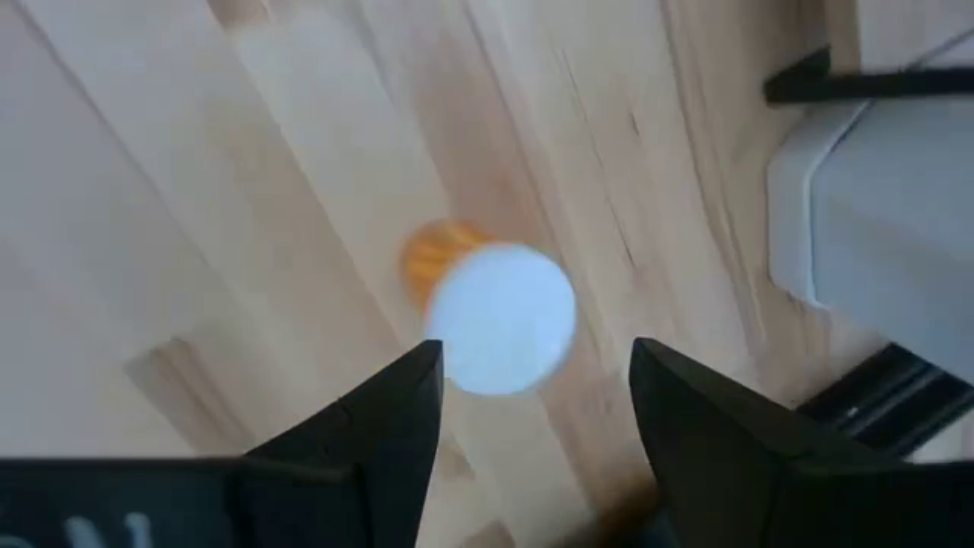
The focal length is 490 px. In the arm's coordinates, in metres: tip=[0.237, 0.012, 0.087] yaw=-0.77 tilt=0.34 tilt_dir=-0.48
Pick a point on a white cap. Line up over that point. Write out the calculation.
White cap: pixel (502, 305)
Going straight down, the gripper lands at: (490, 310)
Offset right in the image ≈ 0.004 m
Offset up in the image ≈ 0.001 m
Image right, in the arm's axes = (cos(yaw), sin(yaw)) = (cos(-0.77), sin(-0.77)) = (0.718, -0.696)
Image up, in the arm's axes = (-sin(yaw), cos(yaw)) = (0.696, 0.718)
Move = offset right * image right + offset up * image up = 0.004 * (0.718, -0.696) + 0.001 * (0.696, 0.718) = (0.004, -0.002) m
Goal = tip + move = (0.237, 0.012) + (0.004, -0.002) = (0.241, 0.010) m
Length of the move = sqrt(0.004^2 + (-0.002)^2) = 0.004 m
Lined up before moving (within 0.02 m)? 0.004 < 0.02, so yes
